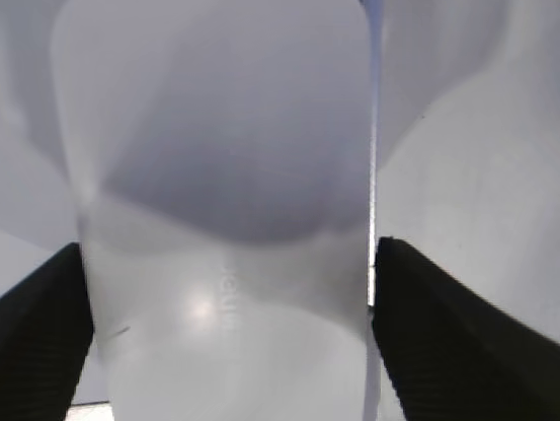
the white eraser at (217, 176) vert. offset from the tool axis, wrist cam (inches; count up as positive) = 1.1
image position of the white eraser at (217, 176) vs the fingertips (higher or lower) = higher
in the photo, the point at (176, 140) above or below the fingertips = above
